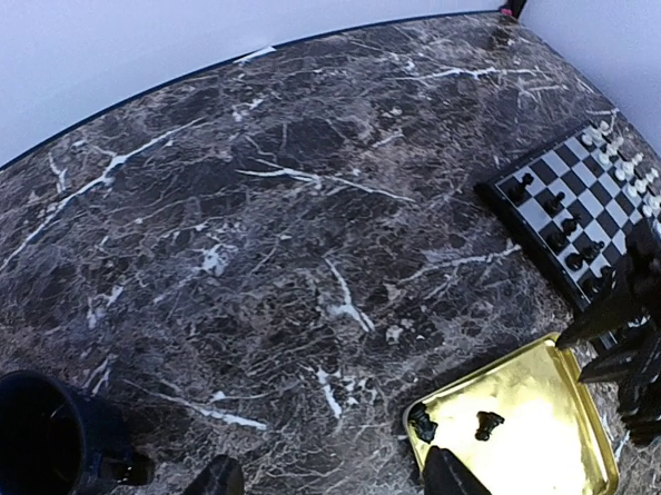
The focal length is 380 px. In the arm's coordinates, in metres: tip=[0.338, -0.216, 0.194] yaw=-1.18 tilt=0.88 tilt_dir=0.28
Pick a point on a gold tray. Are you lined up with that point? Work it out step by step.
Gold tray: pixel (546, 464)
Going straight down, the gripper lands at: (299, 453)
Offset right in the image ≈ 0.209 m
Offset up in the image ≈ -0.030 m
Image right, in the arm's axes = (cos(yaw), sin(yaw)) = (cos(-1.18), sin(-1.18)) = (0.381, -0.925)
Image up, in the arm's axes = (-sin(yaw), cos(yaw)) = (0.925, 0.381)
Move = offset right × image right + offset up × image up = 0.209 × (0.381, -0.925) + (-0.030) × (0.925, 0.381) = (0.052, -0.205) m
Target = tip + move = (0.338, -0.216) + (0.052, -0.205) = (0.390, -0.421) m
Distance to move = √(0.052² + (-0.205)²) = 0.211 m
Lined up (within 0.02 m)? 0.211 ≥ 0.02, so no
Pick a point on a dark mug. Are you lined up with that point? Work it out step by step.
Dark mug: pixel (57, 449)
Going straight down, the gripper lands at: (299, 453)
Offset right in the image ≈ -0.192 m
Offset up in the image ≈ -0.019 m
Image right, in the arm's axes = (cos(yaw), sin(yaw)) = (cos(-1.18), sin(-1.18)) = (0.381, -0.925)
Image up, in the arm's axes = (-sin(yaw), cos(yaw)) = (0.925, 0.381)
Move = offset right × image right + offset up × image up = -0.192 × (0.381, -0.925) + (-0.019) × (0.925, 0.381) = (-0.091, 0.170) m
Target = tip + move = (0.338, -0.216) + (-0.091, 0.170) = (0.247, -0.046) m
Distance to move = √((-0.091)² + 0.170²) = 0.193 m
Lined up (within 0.02 m)? 0.193 ≥ 0.02, so no
